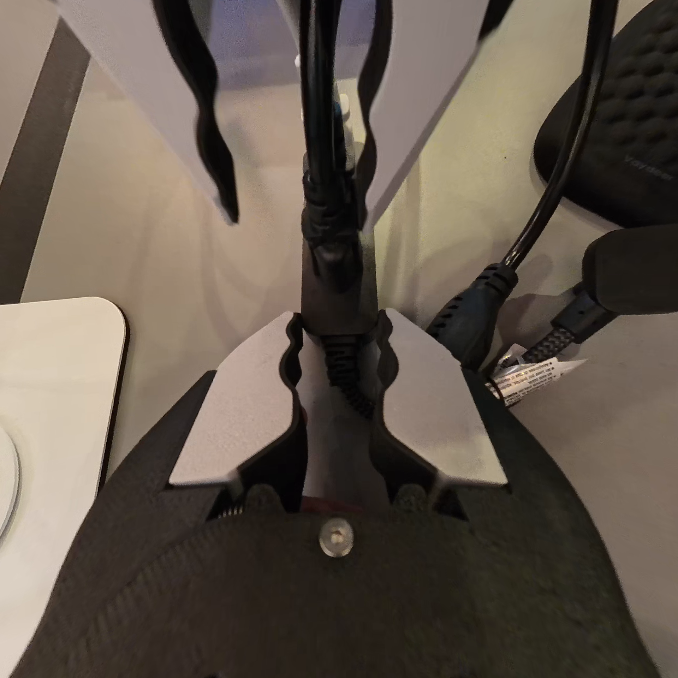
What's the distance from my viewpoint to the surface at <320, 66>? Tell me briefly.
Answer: 7.5 centimetres.
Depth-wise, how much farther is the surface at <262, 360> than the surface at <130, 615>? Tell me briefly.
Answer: By about 5.5 centimetres.
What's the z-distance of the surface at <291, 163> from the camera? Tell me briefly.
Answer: Somewhere near 20.0 centimetres.
